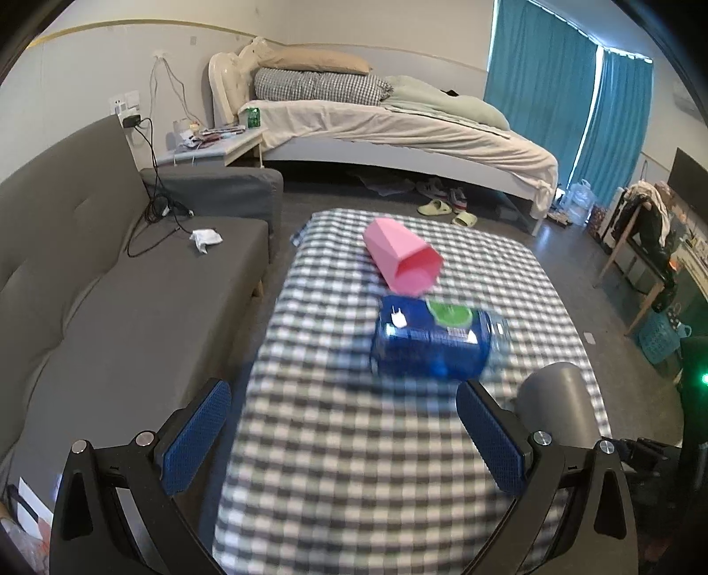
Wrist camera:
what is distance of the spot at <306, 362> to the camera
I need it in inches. 9.3 inches
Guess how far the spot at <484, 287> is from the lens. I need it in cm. 32.8 centimetres
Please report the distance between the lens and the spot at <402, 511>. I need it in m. 0.151 metres
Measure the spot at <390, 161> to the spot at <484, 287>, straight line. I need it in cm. 128.3 centimetres
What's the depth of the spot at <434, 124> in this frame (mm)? 1188 millimetres
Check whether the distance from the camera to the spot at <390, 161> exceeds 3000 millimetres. No
